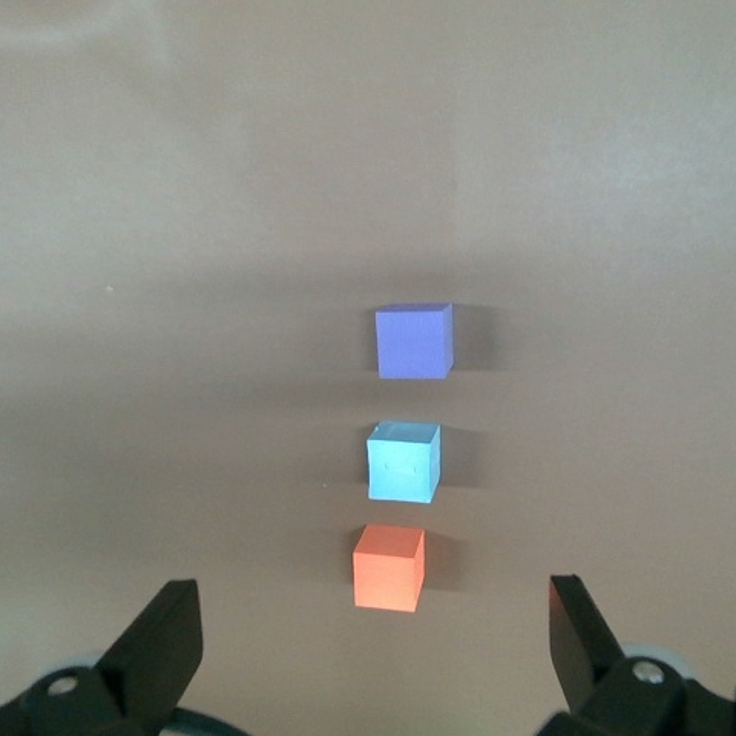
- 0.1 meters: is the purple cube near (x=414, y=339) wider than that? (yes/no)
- no
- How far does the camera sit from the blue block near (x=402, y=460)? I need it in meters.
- about 0.549 meters
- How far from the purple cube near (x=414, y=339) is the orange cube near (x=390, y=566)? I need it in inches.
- about 9.1 inches
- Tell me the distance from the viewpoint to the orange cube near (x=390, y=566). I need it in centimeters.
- about 58.7 centimeters
